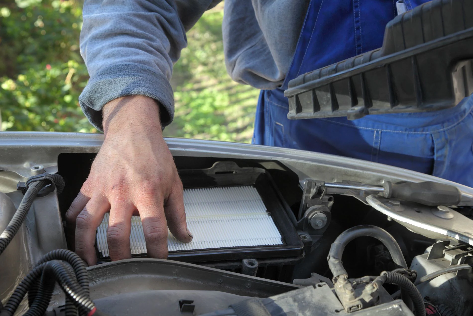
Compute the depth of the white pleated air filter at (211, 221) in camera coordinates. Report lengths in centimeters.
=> 70.1 centimeters.
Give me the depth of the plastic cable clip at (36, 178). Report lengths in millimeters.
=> 641 millimeters.
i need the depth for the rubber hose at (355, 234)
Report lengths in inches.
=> 25.9 inches.
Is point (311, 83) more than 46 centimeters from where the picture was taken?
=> Yep.
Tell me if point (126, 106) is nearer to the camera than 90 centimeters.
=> Yep.
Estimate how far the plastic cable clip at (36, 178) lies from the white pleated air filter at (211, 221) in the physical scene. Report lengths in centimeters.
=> 18.8 centimeters.
